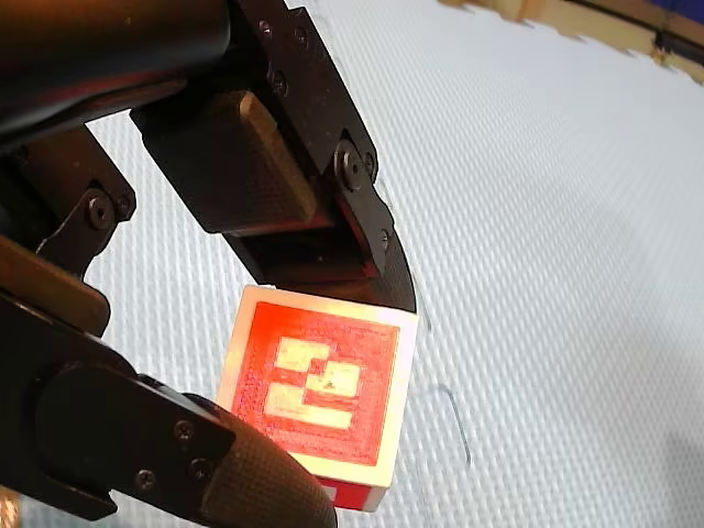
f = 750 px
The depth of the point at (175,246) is 0.272 m.
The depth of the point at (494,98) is 0.412 m.
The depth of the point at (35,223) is 0.119 m.
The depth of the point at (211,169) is 0.116 m.
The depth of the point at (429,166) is 0.345 m.
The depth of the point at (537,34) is 0.507 m.
